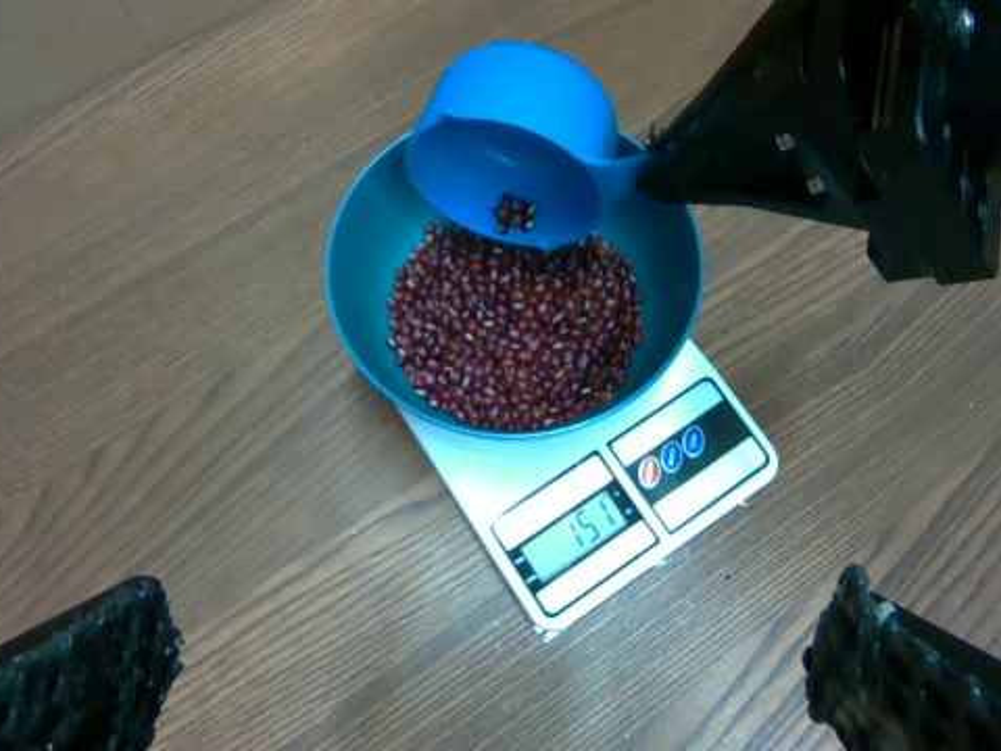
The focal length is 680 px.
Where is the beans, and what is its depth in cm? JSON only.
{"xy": [514, 336], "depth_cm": 33.5}
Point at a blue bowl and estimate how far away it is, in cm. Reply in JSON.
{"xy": [361, 293], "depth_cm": 32.9}
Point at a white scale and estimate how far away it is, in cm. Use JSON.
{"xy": [682, 462], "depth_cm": 35.0}
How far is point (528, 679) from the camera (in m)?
0.332
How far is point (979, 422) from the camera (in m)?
0.371
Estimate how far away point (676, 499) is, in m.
0.345
